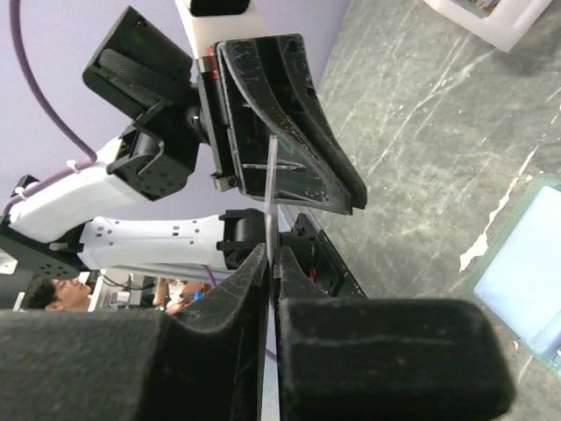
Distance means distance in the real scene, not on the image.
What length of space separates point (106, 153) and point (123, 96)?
4.04 inches

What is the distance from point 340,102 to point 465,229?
1.189 feet

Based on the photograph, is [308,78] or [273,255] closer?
[273,255]

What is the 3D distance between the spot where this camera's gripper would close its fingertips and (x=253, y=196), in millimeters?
96

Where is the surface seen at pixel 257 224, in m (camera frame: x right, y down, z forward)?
(-0.042, 0.023, 0.491)

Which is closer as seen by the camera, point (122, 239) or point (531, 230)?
point (531, 230)

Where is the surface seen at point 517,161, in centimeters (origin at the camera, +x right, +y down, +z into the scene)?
(18.0, -3.6, 26.7)

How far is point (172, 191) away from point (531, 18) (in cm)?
34.0

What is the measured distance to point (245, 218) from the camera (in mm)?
491

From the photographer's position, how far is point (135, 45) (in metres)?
0.246

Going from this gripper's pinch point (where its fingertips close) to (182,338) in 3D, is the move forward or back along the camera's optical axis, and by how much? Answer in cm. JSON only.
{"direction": "back", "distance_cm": 11.4}

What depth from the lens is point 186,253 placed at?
46.7cm

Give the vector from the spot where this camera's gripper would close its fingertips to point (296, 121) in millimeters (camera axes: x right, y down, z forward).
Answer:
(9, -71, 67)

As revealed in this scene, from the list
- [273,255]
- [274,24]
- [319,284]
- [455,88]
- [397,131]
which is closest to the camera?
[273,255]

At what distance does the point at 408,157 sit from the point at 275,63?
0.228 meters

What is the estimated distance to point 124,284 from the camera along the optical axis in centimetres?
101.5

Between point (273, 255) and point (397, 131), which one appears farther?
point (397, 131)

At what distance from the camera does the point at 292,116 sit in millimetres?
217

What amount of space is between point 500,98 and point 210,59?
0.802ft

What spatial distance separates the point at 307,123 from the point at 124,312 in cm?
19.3

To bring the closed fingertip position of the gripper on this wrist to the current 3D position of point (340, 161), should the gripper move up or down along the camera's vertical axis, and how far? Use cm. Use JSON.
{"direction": "up", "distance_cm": 4.4}

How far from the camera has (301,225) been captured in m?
0.609

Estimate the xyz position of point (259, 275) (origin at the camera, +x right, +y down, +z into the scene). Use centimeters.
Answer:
(-0.9, 2.1, 10.5)

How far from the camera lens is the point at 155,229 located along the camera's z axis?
0.467 meters

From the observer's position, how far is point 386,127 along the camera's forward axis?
0.447 m

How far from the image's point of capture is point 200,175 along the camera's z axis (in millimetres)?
755

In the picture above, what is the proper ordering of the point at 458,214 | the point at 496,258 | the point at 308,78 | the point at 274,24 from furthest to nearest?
the point at 274,24, the point at 458,214, the point at 496,258, the point at 308,78
